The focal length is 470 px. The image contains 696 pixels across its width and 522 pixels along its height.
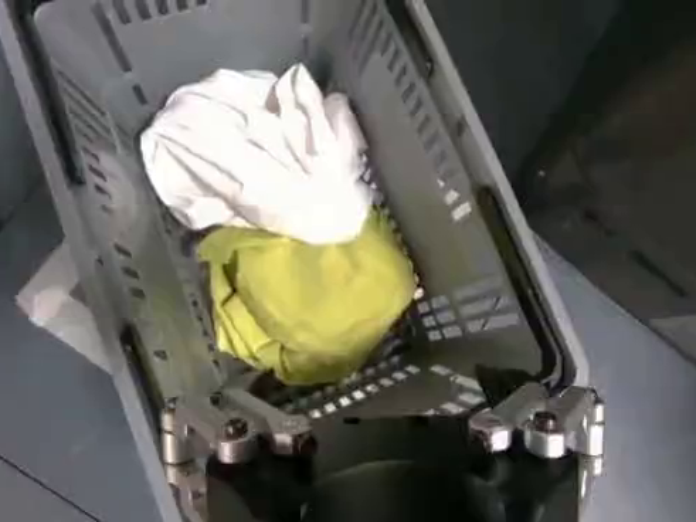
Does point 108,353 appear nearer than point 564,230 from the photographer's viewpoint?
Yes

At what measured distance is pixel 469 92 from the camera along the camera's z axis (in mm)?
612

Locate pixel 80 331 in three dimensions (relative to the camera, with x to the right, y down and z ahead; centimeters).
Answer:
(-27.7, 7.3, 48.7)

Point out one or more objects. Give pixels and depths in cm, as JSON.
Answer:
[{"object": "yellow-green cloth", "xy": [309, 292], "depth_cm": 44.2}, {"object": "white cloth", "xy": [265, 149], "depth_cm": 45.7}]

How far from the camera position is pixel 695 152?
1.161ft

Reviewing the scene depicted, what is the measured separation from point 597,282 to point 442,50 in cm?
37.8

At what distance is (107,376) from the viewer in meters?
0.484

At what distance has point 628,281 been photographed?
0.531 m

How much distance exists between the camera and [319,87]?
53.3 centimetres

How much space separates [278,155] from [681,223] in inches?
14.95

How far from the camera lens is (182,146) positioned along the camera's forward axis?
0.444 meters

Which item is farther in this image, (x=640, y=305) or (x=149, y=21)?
(x=640, y=305)

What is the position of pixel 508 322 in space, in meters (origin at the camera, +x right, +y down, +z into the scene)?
(0.126, 0.048, 0.363)

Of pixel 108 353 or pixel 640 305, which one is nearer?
pixel 108 353

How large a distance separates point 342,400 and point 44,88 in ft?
1.202

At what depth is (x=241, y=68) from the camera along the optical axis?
47.2 cm

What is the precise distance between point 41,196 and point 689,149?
621mm

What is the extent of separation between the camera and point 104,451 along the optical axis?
467mm
